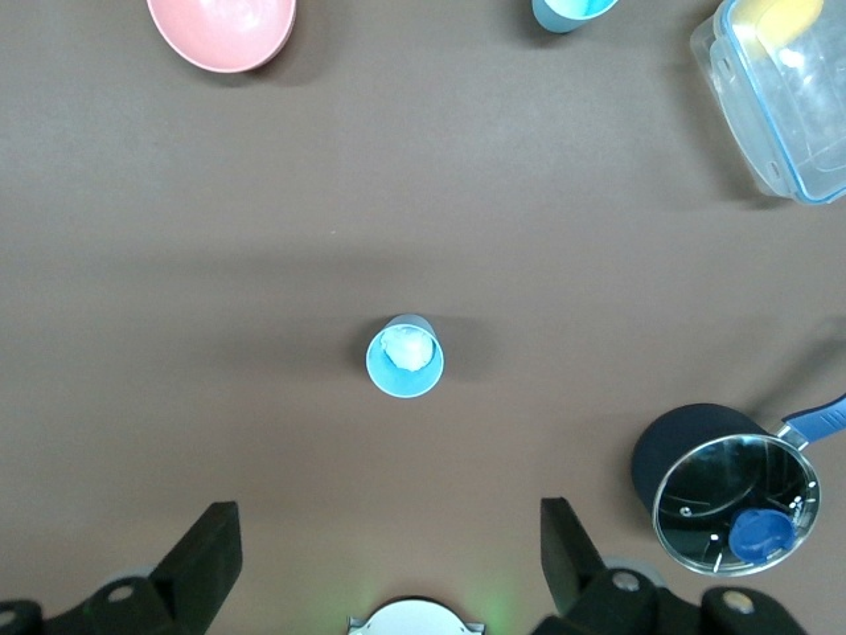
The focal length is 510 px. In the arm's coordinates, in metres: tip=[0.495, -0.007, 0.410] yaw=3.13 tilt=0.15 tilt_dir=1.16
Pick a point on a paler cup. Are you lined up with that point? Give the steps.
Paler cup: at (405, 359)
Spot straight below the gripper: (433, 278)
Offset right in the picture ≈ -0.032 m
Offset up in the picture ≈ -0.084 m
Picture right, in the arm's axes = (cos(yaw), sin(yaw)) = (cos(3.13), sin(3.13)) = (-1.000, 0.012)
Picture up, in the arm's axes = (-sin(yaw), cos(yaw)) = (-0.012, -1.000)
Move = offset right · picture right + offset up · picture up = -0.032 · (-1.000, 0.012) + (-0.084) · (-0.012, -1.000) = (0.033, 0.084) m
Target = tip + move = (0.495, -0.007) + (0.033, 0.084) = (0.528, 0.077) m
Length of the move = √(0.033² + 0.084²) = 0.090 m
Lined up (within 0.02 m)? 0.090 ≥ 0.02, so no
